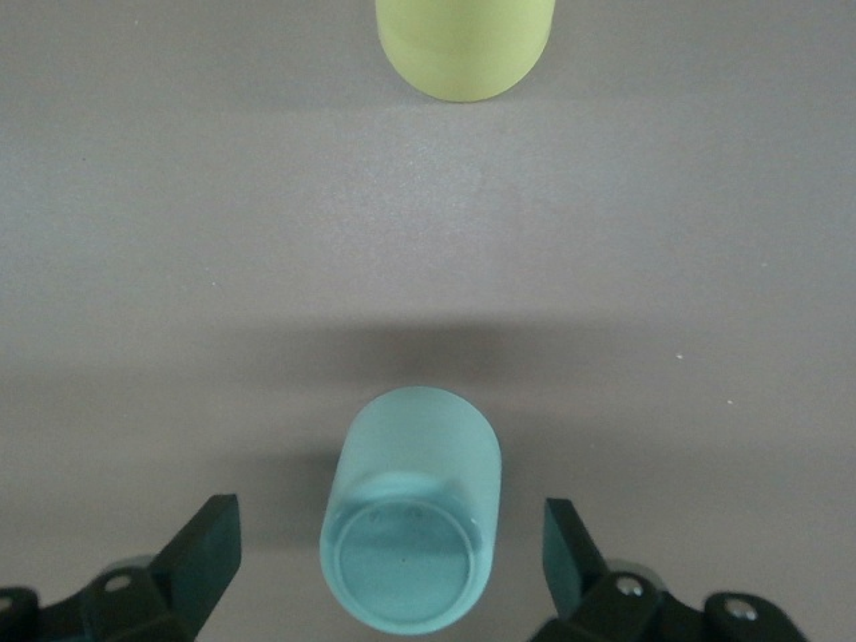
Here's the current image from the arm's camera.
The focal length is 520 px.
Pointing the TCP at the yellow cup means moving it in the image up.
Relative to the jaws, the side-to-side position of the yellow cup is 2.2 cm right.
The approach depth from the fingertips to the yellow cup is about 4.2 cm.
